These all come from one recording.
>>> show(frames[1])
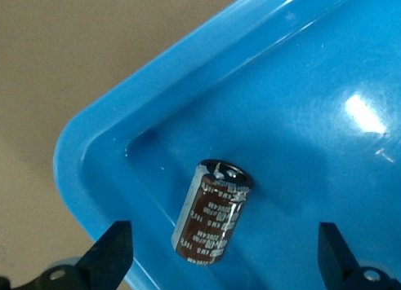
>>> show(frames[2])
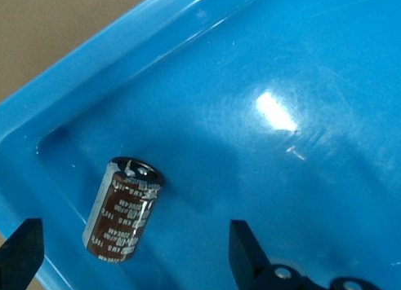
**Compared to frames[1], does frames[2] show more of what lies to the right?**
yes

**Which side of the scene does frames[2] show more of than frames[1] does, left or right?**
right

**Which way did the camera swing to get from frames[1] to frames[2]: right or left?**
right

